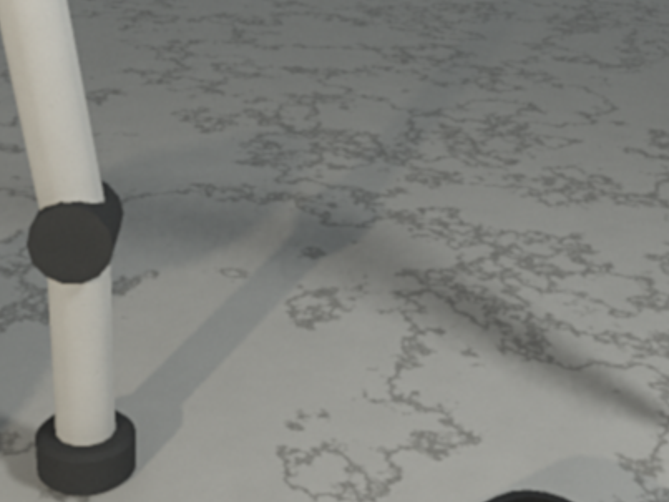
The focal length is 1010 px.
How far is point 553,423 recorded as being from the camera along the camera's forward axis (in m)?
0.831

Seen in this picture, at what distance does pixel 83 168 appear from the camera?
62.4 centimetres

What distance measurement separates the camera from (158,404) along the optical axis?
2.676ft

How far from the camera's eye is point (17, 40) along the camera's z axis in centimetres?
58.5

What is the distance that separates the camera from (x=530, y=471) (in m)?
0.767

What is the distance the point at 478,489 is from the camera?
0.741m

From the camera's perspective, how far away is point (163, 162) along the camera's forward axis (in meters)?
1.377

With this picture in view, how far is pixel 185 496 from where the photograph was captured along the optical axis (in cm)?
71.0

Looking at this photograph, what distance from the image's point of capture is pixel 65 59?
1.961 ft
